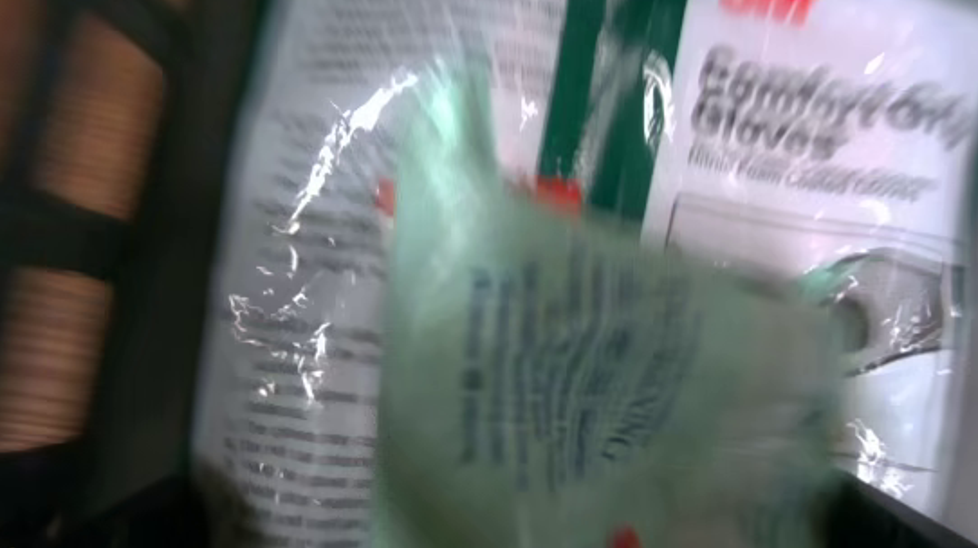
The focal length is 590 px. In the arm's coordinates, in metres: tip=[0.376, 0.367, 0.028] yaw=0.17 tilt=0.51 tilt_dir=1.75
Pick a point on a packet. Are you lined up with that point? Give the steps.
Packet: at (610, 384)
Going straight down, the gripper lands at: (504, 505)
Error right in the picture: about 0.015 m
Error up in the picture: about 0.021 m
Picture right, in the arm's axes = (cos(yaw), sin(yaw)) = (cos(0.17), sin(0.17)) = (0.986, 0.169)
Picture up, in the arm's axes = (-sin(yaw), cos(yaw)) = (-0.169, 0.986)
Move = error right * picture right + error up * picture up = 0.015 * (0.986, 0.169) + 0.021 * (-0.169, 0.986) = (0.011, 0.023) m
Goal = tip + move = (0.376, 0.367) + (0.011, 0.023) = (0.387, 0.390) m
Length of the move = sqrt(0.011^2 + 0.023^2) = 0.025 m
Lined up (within 0.02 m)? 0.025 >= 0.02, so no
